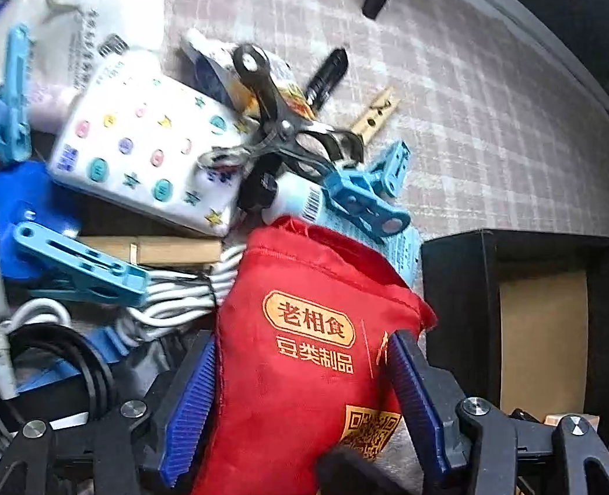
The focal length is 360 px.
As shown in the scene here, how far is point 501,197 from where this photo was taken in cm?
26.6

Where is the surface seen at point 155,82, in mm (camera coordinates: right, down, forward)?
(-58, -63, 119)

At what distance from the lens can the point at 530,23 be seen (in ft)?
1.215

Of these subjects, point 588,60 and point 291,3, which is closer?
point 291,3

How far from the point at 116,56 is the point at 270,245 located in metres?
0.098

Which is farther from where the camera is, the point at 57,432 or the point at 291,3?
the point at 291,3

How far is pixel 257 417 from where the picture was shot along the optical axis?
0.305ft

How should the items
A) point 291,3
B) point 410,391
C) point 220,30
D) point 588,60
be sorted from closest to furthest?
point 410,391 → point 220,30 → point 291,3 → point 588,60

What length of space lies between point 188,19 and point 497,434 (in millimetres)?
223

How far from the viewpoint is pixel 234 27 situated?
17.5cm

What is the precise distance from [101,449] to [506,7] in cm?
55.5

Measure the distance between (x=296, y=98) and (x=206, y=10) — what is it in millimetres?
90

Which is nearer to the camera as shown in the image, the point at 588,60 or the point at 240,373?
the point at 240,373

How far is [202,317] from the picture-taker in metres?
0.138

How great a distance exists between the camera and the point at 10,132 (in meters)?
0.097

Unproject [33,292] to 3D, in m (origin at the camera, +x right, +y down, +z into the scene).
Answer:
(-0.103, 0.017, 0.108)

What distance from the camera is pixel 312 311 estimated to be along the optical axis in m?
0.116

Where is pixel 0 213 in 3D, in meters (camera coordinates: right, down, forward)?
(-0.112, -0.012, 0.096)

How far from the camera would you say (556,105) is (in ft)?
1.245

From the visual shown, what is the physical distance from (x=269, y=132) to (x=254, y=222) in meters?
0.040

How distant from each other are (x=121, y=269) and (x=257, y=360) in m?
0.059

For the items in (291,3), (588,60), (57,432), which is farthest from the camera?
(588,60)

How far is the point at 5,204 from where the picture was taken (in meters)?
0.099
